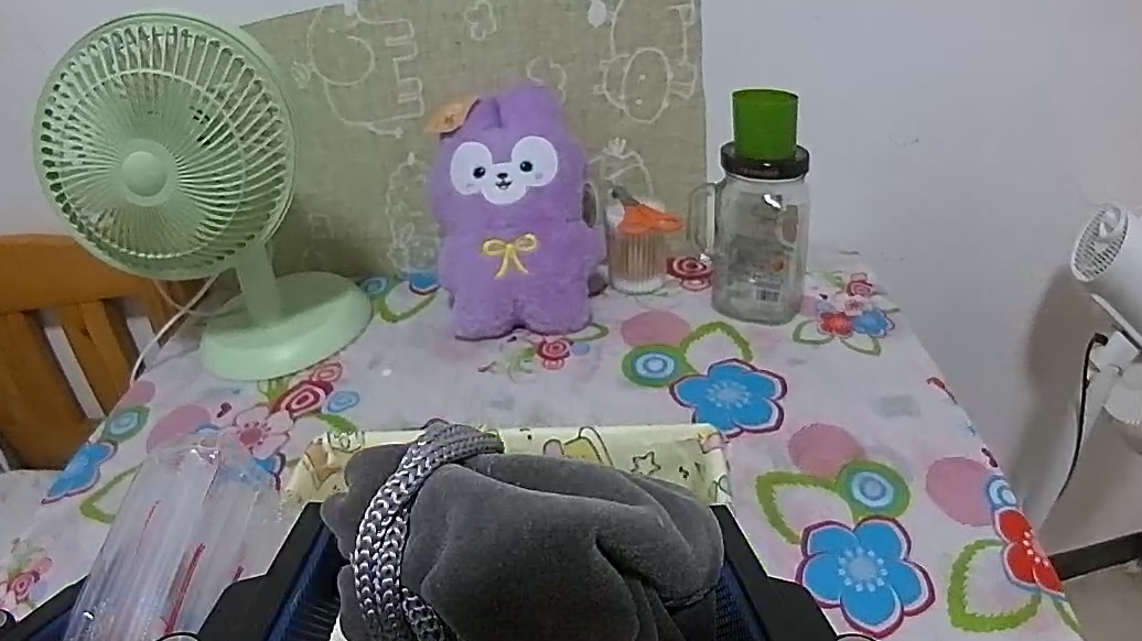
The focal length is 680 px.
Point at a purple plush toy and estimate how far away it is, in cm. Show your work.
Position in the image: (518, 254)
Endpoints: (438, 218), (581, 205)
Size in pixels = sqrt((581 - 438)**2 + (218 - 205)**2) = 144 px
Actual size ~ 12.0 cm
Depth = focal length * actual size / size in pixels = 680 * 12.0 / 144 = 56.7 cm
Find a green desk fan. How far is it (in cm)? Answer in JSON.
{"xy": [163, 136], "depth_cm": 40.4}
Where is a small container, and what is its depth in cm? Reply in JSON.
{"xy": [751, 220], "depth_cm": 49.9}
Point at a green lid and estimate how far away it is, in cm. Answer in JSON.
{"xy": [763, 116], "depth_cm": 45.9}
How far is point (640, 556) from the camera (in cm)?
8.2
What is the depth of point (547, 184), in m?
0.54
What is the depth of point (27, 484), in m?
0.61
